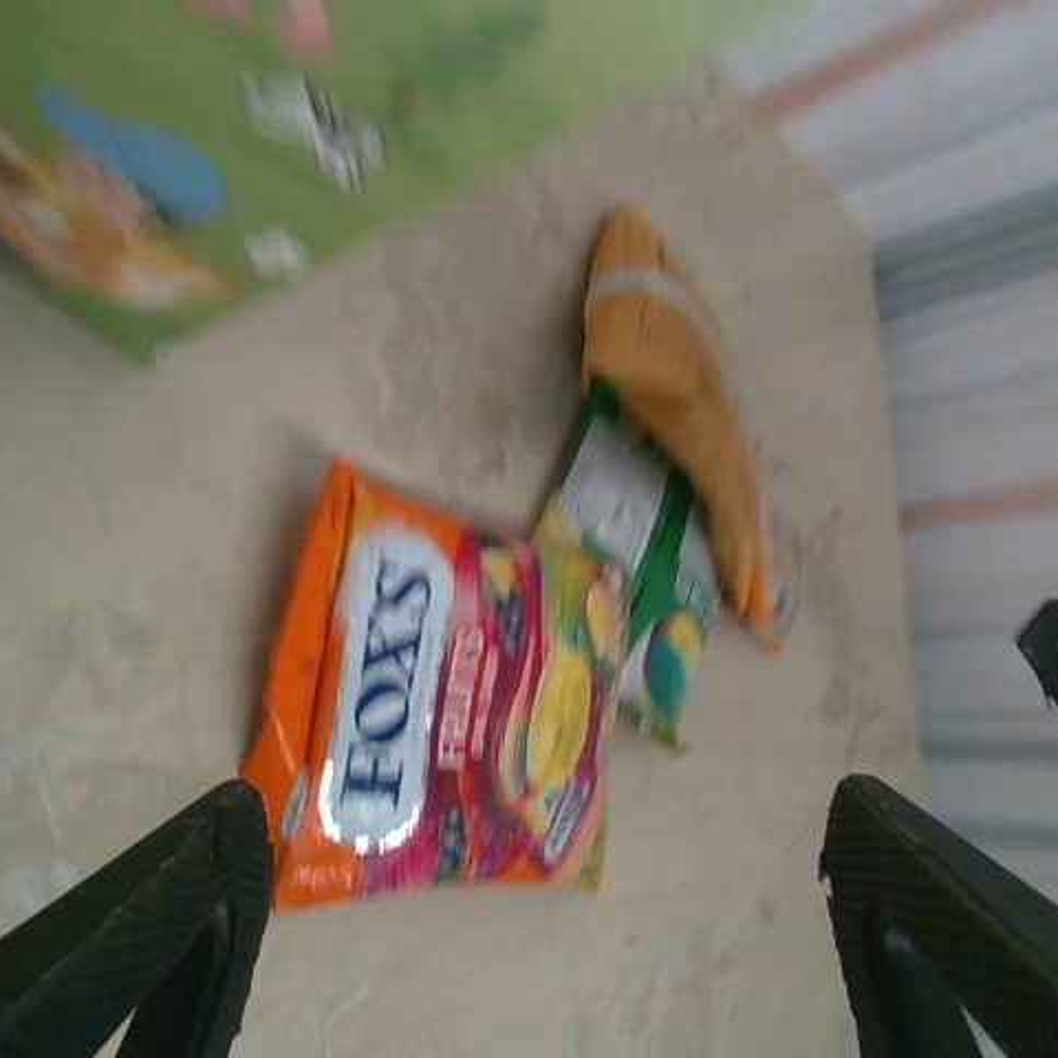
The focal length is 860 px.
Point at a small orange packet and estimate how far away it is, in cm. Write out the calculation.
Location: (448, 655)
Edge pixels: (415, 883), (453, 520)
Span in the image = √((453 - 415)² + (883 - 520)²) = 365 px
True span ≈ 12.1 cm
Depth = focal length · true span / span in the image = 860 · 12.1 / 365 = 28.5 cm
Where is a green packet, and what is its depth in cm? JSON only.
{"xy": [624, 505], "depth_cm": 39.1}
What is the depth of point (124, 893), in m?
0.070
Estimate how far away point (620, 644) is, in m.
0.357
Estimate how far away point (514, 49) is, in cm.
13.4
